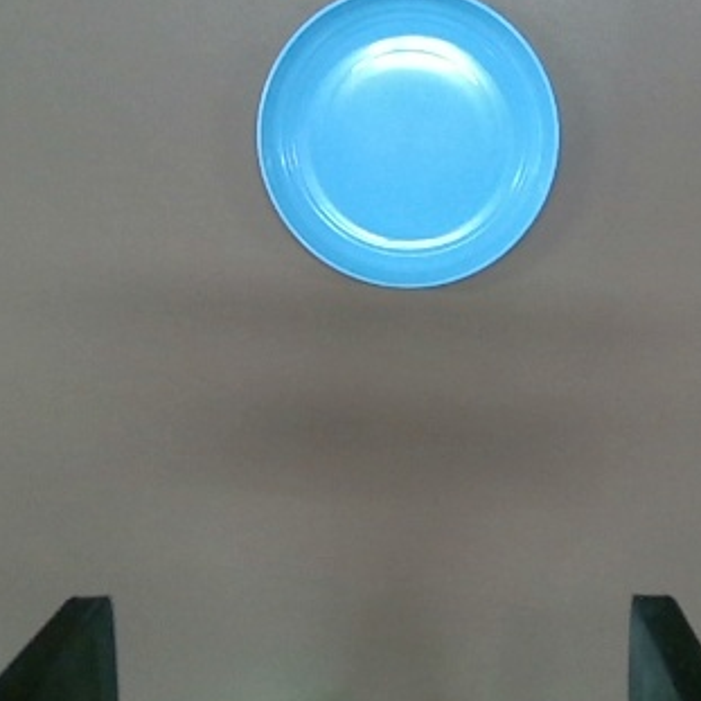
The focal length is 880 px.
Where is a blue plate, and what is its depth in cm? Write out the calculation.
Position in the image: (406, 111)
Endpoints: (258, 136), (557, 136)
Span in the image = 557 - 258 = 299 px
True span ≈ 19.6 cm
Depth = focal length · true span / span in the image = 880 · 19.6 / 299 = 57.7 cm
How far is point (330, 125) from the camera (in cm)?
58.4
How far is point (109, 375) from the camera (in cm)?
62.6
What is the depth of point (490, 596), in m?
0.664
